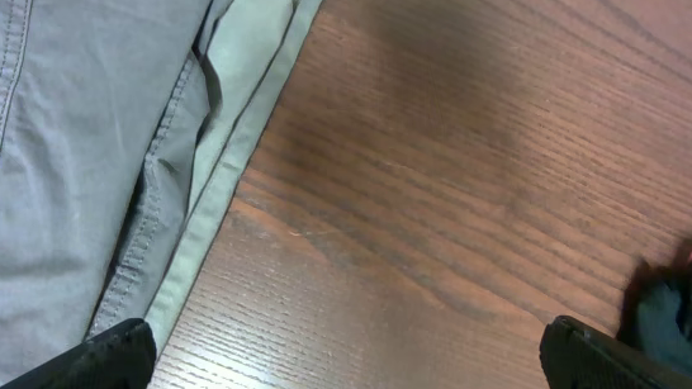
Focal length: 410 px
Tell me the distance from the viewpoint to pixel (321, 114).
The depth is 25 centimeters.

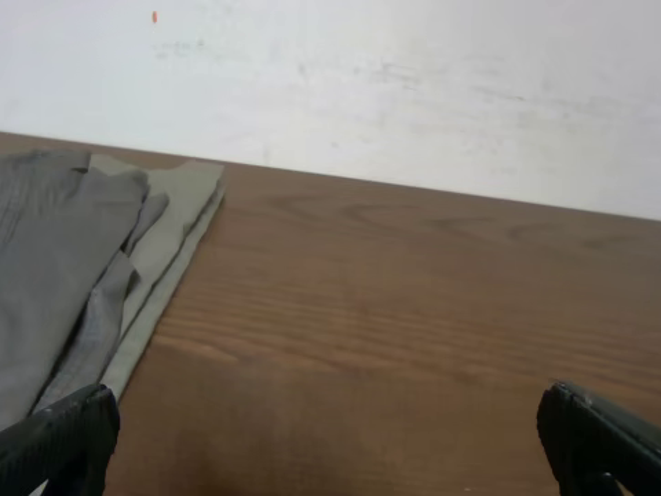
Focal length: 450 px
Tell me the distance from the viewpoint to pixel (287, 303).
The depth is 38 centimeters.

